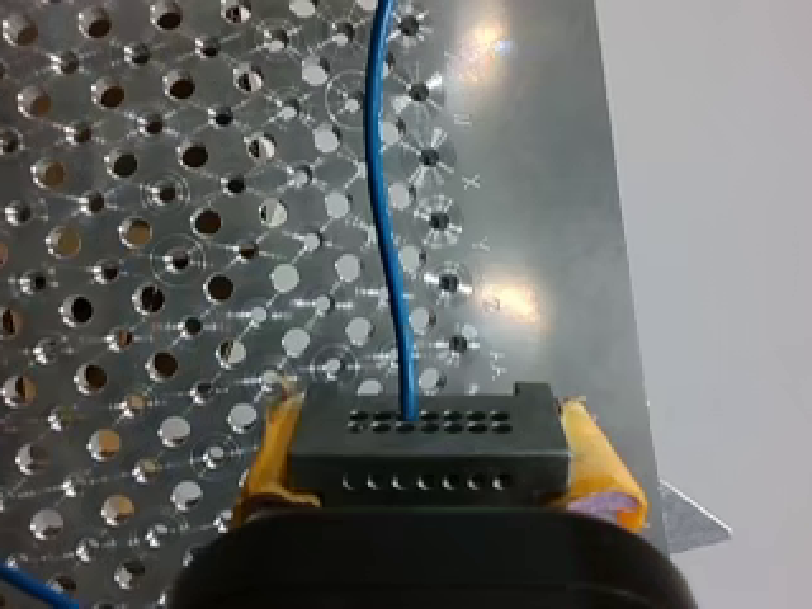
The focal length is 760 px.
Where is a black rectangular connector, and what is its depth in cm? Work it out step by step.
Location: (483, 455)
Opposite edges: (290, 448), (566, 444)
Apparent span = sqrt((566 - 290)^2 + (448 - 444)^2) = 276 px
True span: about 3.9 cm
Distance from the camera = focal length * true span / apparent span = 760 * 3.9 / 276 = 10.7 cm
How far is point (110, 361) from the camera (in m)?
0.224
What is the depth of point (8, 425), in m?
0.220
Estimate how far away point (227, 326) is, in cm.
23.0
